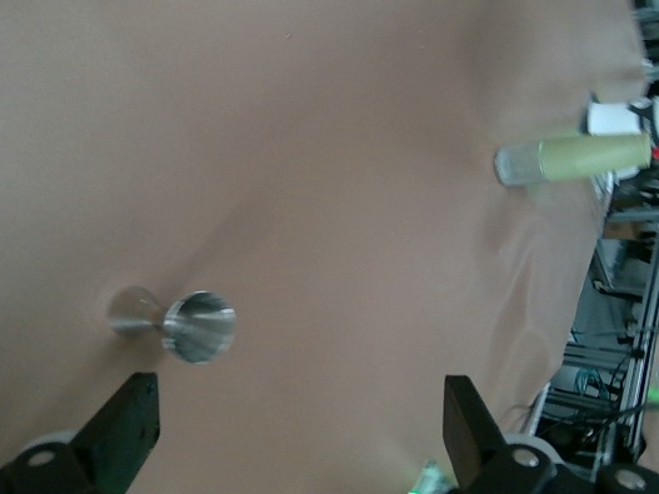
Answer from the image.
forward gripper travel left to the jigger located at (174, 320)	0.159m.
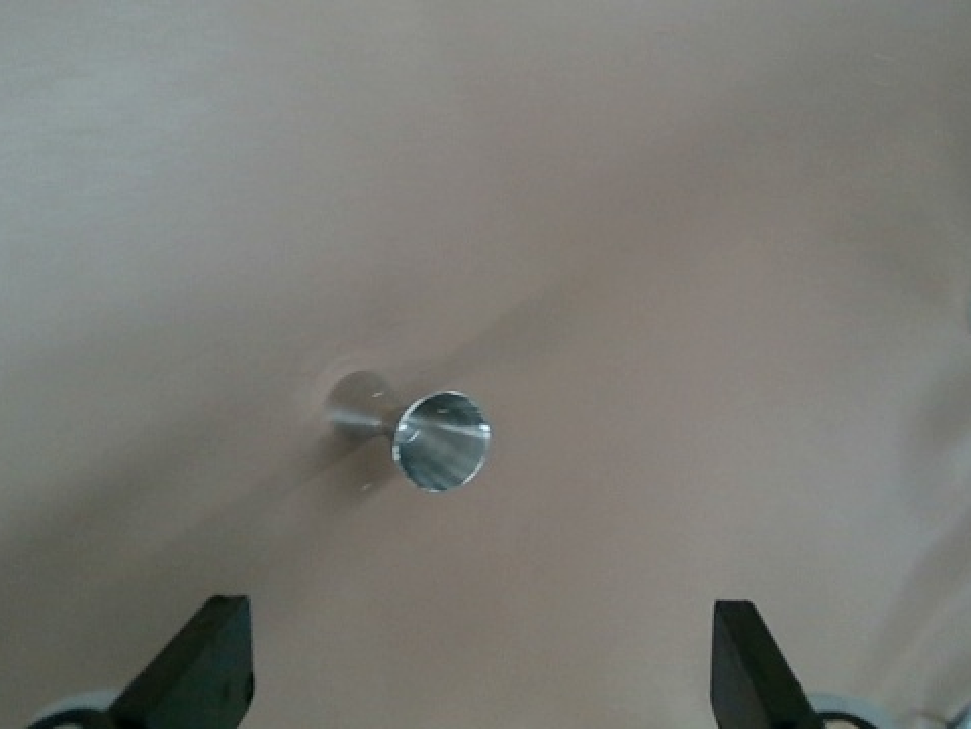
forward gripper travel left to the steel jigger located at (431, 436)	0.208m.
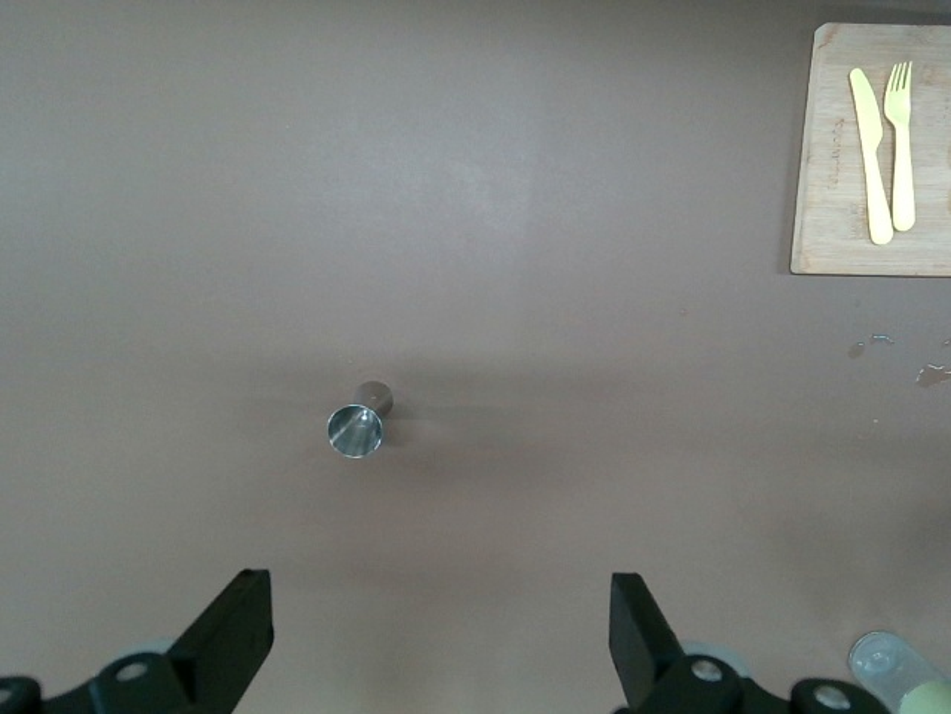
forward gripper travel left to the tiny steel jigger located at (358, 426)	0.341m.
